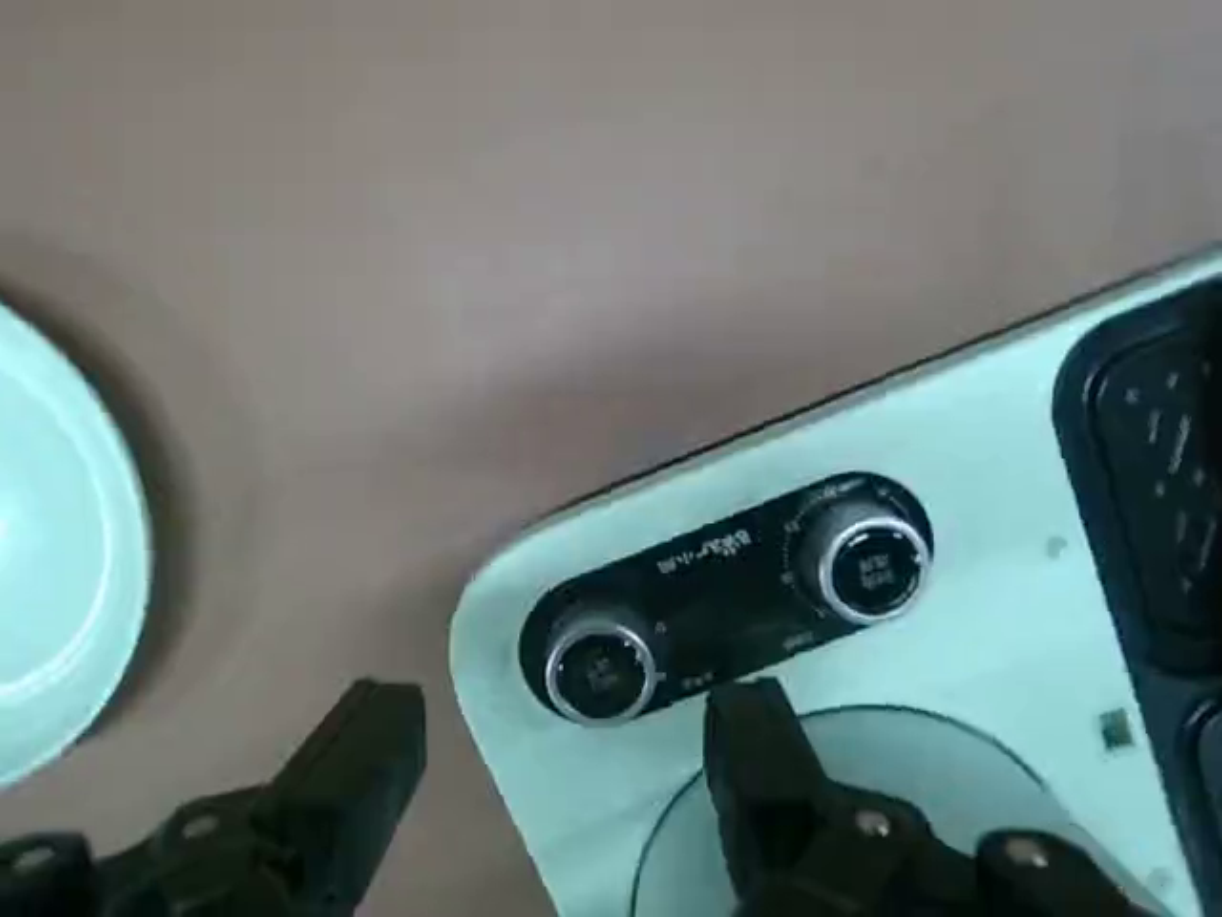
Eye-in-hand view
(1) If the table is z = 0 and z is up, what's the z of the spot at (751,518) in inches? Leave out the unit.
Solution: 2
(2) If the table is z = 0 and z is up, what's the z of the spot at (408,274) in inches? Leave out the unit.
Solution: 0
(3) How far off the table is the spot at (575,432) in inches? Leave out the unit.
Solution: 0
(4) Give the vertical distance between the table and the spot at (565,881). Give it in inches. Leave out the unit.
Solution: 2
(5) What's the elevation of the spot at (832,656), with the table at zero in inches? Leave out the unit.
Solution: 2
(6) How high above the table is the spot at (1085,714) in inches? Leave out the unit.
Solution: 2
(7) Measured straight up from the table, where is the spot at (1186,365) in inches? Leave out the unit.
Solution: 2
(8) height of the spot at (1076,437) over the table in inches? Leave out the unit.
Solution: 2
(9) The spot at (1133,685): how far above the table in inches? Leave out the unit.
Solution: 2
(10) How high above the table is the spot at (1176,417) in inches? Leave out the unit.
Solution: 2
